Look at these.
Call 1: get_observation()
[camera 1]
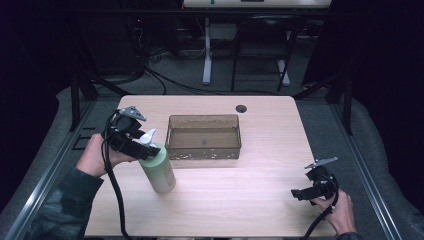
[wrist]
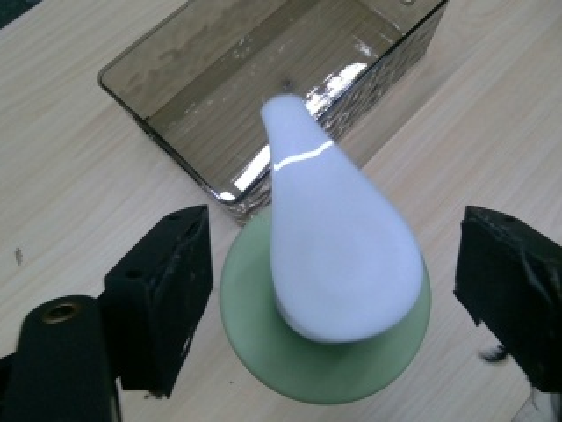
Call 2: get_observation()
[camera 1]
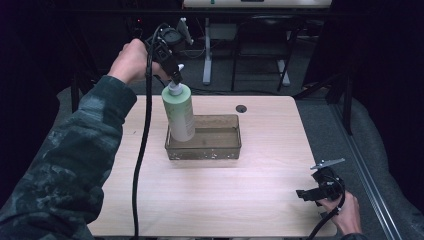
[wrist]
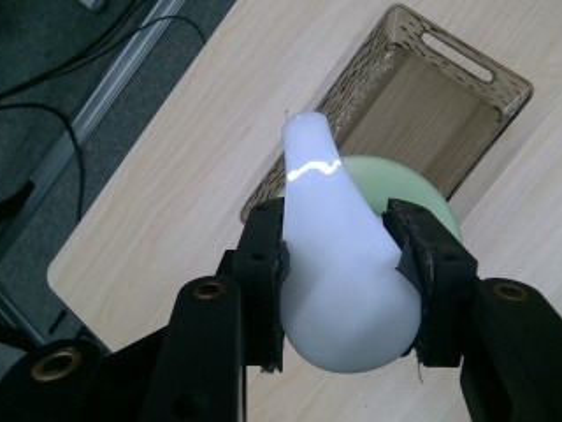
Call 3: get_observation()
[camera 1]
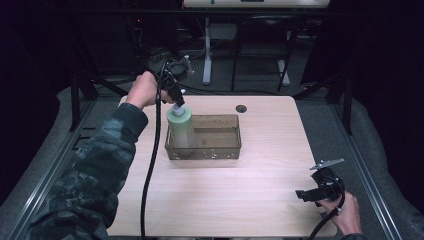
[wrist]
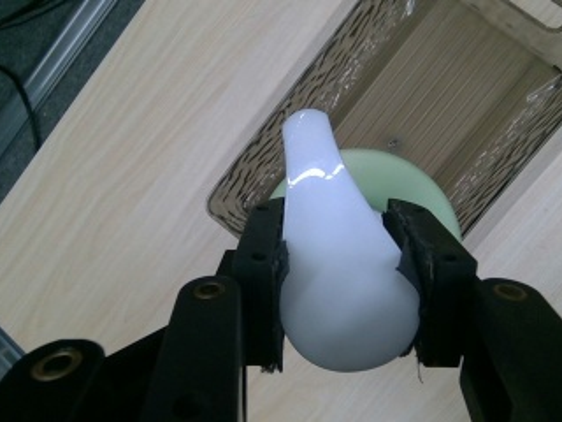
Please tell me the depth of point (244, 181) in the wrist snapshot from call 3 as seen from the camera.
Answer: About 12 inches from the camera.
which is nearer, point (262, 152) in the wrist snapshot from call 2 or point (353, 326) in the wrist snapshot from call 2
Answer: Should be point (353, 326) in the wrist snapshot from call 2.
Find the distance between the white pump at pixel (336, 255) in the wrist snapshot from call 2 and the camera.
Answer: Maybe 4 inches.
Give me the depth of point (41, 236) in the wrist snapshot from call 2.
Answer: Roughly 51 inches from the viewpoint.
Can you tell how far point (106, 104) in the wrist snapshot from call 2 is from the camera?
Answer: Looks like 49 inches.
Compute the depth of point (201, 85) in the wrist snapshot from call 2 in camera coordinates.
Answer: That's 19 inches.
